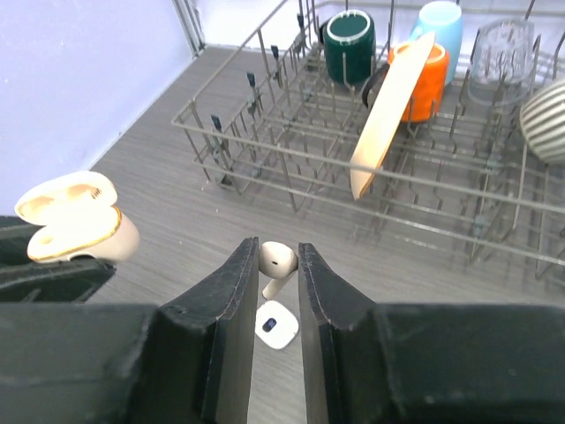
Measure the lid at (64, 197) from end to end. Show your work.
Real size ≈ 5.1 cm
Endpoints: (16, 212), (111, 183)
Size in the image = √((111 − 16)² + (212 − 183)²) = 99 px
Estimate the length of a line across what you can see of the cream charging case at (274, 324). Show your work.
Real size ≈ 4.4 cm
Endpoints: (261, 338), (288, 311)
Size in the image = √((288 − 261)² + (338 − 311)²) = 38 px
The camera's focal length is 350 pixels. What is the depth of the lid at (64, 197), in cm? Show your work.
Depth = focal length × real size ÷ size in the image = 350 × 5.1 ÷ 99 = 18.0 cm
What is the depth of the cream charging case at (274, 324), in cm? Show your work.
Depth = focal length × real size ÷ size in the image = 350 × 4.4 ÷ 38 = 40.5 cm
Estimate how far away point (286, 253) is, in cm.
14.7
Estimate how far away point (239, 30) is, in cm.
81.8
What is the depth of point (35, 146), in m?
0.613
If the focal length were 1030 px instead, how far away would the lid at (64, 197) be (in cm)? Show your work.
Depth = focal length × real size ÷ size in the image = 1030 × 5.1 ÷ 99 = 53.1 cm
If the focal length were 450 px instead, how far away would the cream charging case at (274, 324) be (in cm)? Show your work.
Depth = focal length × real size ÷ size in the image = 450 × 4.4 ÷ 38 = 52.1 cm
